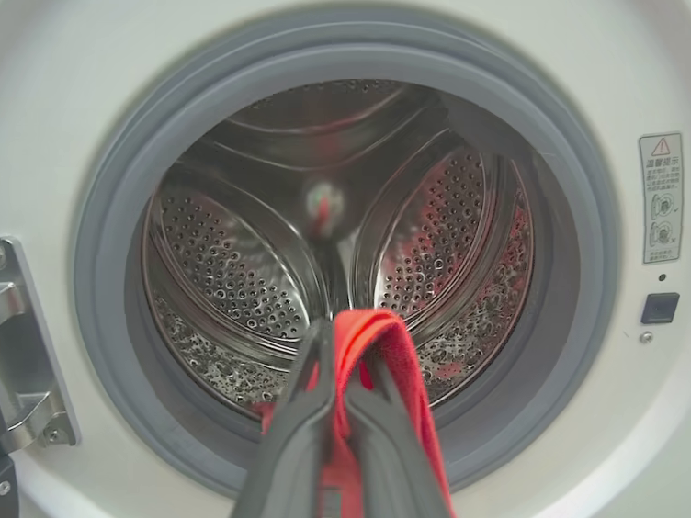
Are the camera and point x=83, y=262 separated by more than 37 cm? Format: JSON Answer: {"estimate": false}
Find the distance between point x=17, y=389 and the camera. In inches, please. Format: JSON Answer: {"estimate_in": 10}
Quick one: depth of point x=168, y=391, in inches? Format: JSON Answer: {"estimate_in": 12}
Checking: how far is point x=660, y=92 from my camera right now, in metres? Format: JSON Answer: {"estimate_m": 0.23}
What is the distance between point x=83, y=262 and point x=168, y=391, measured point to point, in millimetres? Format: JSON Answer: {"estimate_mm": 108}
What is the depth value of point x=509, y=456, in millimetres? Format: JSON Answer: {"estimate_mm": 309}
